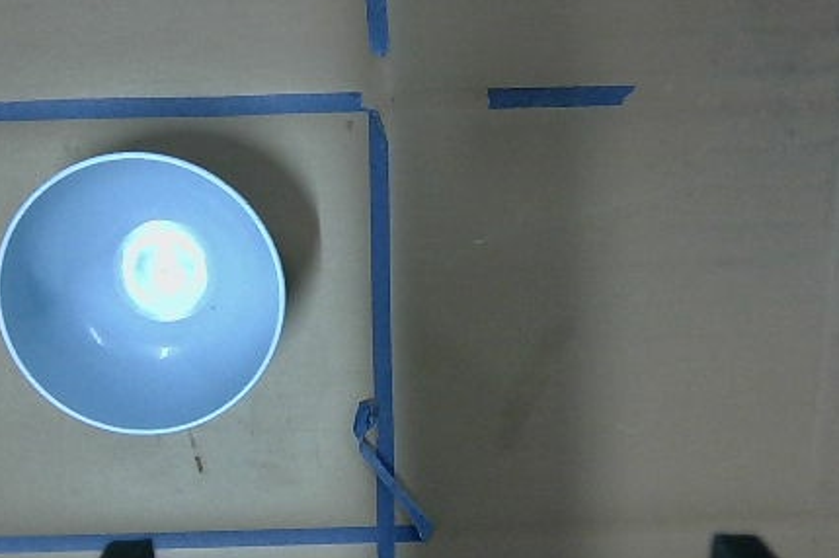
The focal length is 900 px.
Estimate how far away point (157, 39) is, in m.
0.454
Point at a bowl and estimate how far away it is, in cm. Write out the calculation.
Position in the image: (139, 278)
Opposite edges: (140, 153), (140, 432)
Apparent span = 432 - 153 = 279 px
Real span: about 13.6 cm
Distance from the camera = focal length * real span / apparent span = 900 * 13.6 / 279 = 43.9 cm
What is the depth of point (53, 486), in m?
0.499
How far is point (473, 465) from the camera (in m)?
0.496
